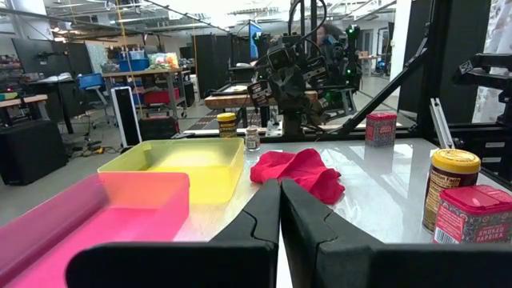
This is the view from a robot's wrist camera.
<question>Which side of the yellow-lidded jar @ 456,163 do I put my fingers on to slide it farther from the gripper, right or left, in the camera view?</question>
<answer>left</answer>
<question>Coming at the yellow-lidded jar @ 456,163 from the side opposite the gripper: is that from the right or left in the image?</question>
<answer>right</answer>
